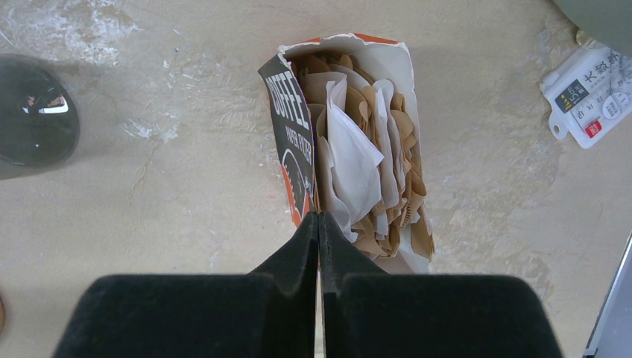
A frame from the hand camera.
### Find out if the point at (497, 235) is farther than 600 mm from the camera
no

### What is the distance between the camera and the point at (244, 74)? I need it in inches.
10.1

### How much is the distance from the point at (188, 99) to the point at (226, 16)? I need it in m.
0.070

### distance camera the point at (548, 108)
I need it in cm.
28.9

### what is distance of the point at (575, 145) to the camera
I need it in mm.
303

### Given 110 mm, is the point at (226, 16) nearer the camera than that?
no

